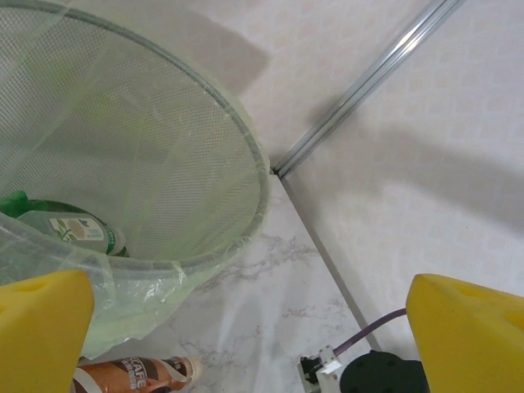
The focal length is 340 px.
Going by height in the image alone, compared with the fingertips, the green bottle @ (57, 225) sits higher.
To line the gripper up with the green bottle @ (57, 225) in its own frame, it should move 21.6 cm left and 15.2 cm down.
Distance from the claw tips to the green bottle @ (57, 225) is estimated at 35.2 cm.
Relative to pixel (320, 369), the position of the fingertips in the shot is higher.
